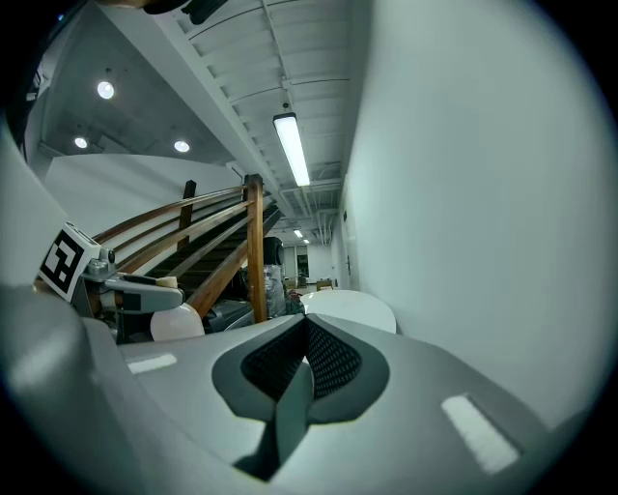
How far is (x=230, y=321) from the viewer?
1.02 meters

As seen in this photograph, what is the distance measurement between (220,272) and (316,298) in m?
0.86

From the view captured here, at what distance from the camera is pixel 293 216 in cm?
337.4

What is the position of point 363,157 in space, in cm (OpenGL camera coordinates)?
(42.3, 67.5, -98.3)

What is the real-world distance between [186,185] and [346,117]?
252.7 cm

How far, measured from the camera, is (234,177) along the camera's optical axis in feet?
10.44

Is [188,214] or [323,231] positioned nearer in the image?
[188,214]

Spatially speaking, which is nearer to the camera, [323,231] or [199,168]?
[199,168]

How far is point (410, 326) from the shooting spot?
1.773ft

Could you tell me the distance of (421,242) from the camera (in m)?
0.48

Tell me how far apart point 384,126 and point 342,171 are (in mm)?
1444

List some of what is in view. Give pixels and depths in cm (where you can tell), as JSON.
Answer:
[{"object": "wall", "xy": [463, 214]}, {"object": "wooden stair rail", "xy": [255, 247], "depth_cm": 164.3}, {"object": "small bottle", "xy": [177, 326]}]

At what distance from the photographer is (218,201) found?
8.989 ft

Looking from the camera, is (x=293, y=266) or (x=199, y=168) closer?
(x=199, y=168)

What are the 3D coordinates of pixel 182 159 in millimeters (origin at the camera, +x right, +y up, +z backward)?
(-2150, 1486, -1840)

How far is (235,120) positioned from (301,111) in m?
0.64

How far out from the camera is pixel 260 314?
1544 millimetres

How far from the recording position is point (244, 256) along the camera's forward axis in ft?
5.21
